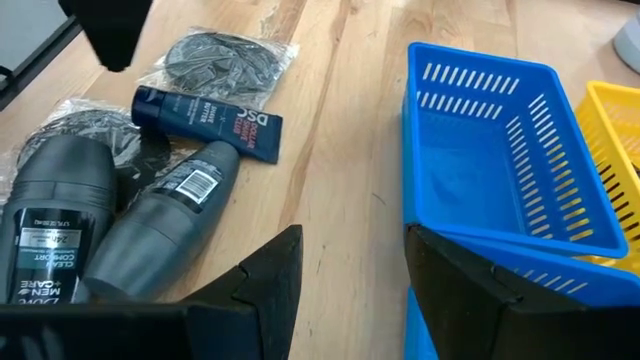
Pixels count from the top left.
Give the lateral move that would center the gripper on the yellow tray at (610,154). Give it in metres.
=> Best guess: 0.17 metres to the right.
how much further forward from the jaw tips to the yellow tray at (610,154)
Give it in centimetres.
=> The yellow tray at (610,154) is 10 centimetres ahead.
